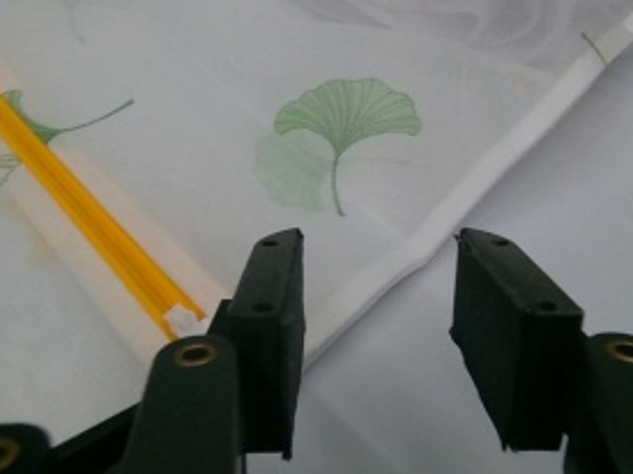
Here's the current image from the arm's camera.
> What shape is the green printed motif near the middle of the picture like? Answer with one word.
Fan
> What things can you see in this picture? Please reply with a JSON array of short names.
["black gripper jaws", "white fabric with green leaf prints", "yellow-orange stick-like object", "white surface"]
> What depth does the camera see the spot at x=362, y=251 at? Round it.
0.17m.
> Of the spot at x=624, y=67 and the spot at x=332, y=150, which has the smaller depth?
The spot at x=332, y=150.
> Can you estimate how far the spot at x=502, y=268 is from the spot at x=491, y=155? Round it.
0.11m.
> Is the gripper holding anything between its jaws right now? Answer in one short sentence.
No, its jaws are open with nothing held between them.
